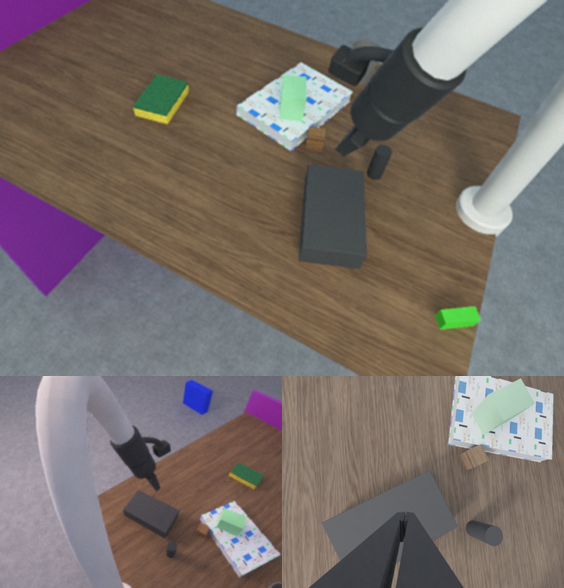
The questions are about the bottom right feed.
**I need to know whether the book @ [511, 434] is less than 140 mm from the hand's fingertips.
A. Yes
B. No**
B

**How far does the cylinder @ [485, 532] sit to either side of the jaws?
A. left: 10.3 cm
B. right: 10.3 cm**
B

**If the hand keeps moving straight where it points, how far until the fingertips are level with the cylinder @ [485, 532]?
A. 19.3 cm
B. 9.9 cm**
B

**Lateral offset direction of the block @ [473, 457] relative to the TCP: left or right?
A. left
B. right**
B

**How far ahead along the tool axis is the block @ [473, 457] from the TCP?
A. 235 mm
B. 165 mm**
B

